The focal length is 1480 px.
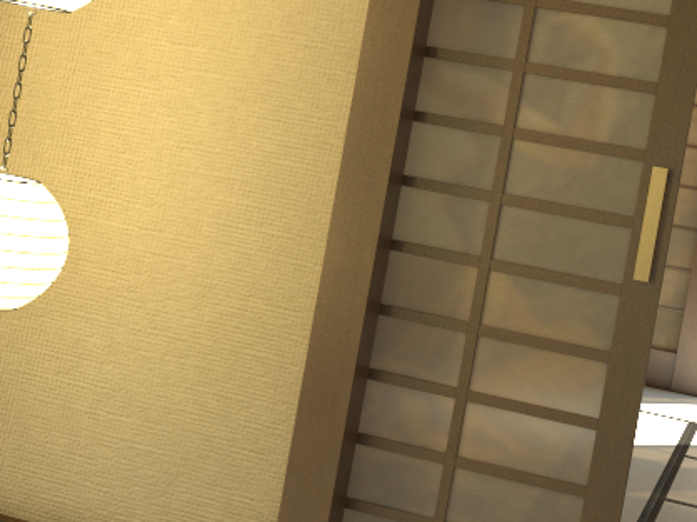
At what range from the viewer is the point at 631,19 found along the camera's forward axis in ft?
12.7

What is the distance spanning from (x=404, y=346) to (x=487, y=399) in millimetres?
271

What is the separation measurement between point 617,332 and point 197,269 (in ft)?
3.80

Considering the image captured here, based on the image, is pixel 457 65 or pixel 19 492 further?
pixel 19 492

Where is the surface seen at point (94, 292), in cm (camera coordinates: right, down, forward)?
(-72, 9, 422)

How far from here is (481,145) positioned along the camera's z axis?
158 inches

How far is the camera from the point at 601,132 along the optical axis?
3.91 meters

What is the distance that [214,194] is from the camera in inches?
161

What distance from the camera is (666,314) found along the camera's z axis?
9.02 m

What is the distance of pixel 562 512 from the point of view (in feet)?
13.1

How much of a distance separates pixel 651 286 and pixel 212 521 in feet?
4.44

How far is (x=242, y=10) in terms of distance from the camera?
4056 millimetres

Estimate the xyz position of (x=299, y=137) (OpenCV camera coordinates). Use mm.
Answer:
(-134, -337, 4023)

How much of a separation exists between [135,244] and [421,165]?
2.72ft

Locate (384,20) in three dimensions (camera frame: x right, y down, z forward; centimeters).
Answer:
(9, -64, 389)

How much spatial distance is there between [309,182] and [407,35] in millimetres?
485

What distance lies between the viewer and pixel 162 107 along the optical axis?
4.14 m

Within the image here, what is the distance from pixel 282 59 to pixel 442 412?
1.06 metres

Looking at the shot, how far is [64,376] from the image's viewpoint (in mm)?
4257
